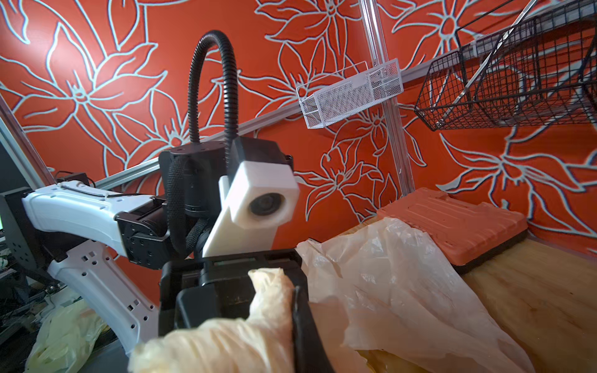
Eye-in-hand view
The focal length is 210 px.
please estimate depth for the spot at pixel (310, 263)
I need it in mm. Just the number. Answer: 544
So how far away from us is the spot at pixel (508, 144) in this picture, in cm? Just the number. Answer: 45.3
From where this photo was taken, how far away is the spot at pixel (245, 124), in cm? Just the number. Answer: 63.4
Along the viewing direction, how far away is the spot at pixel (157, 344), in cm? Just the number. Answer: 6.9
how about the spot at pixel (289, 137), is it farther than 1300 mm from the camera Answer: no
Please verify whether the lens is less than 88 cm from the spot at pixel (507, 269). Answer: yes
